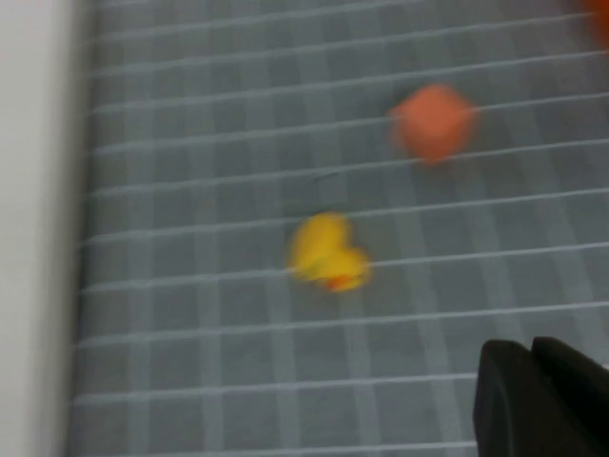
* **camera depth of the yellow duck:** 37.1 cm.
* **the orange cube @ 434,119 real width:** 6.2 cm.
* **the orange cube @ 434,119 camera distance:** 40.7 cm.
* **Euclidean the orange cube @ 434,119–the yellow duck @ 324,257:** 13.0 cm.
